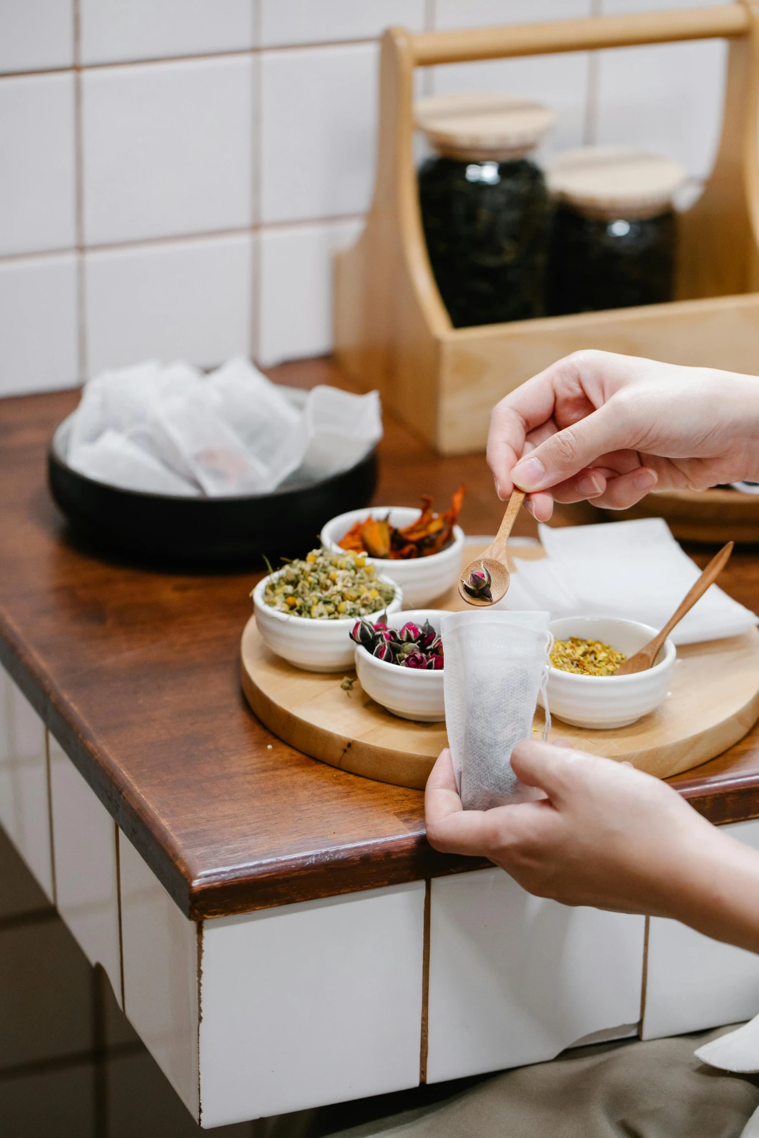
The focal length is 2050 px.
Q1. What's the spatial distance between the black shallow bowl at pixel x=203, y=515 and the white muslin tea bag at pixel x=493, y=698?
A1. around 28.4 cm

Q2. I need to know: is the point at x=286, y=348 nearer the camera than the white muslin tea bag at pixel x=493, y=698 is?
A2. no

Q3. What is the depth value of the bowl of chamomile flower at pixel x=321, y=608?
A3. around 105.9 cm

